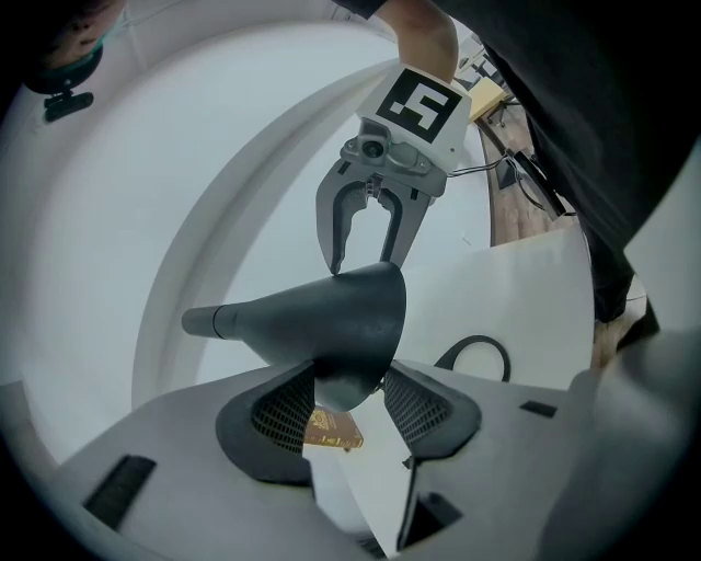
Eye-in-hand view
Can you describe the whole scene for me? A wide fisheye view shows two grippers facing each other around a dark, cone-shaped object with a narrow end. A person in dark clothing is reaching in from the top, and there are white surfaces, a wooden-looking floor and some office items in the background.
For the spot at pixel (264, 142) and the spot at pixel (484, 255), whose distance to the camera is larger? the spot at pixel (264, 142)
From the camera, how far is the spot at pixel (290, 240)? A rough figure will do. ~56 cm
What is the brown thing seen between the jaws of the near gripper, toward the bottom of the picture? It looks like a brown book with gold-coloured decoration on its cover.
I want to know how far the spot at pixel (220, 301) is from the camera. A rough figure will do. ~46 cm
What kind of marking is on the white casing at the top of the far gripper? It has a black and white square marker, like a fiducial tag.
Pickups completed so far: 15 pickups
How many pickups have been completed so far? 15 pickups
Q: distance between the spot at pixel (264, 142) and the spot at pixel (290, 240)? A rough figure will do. ~39 cm
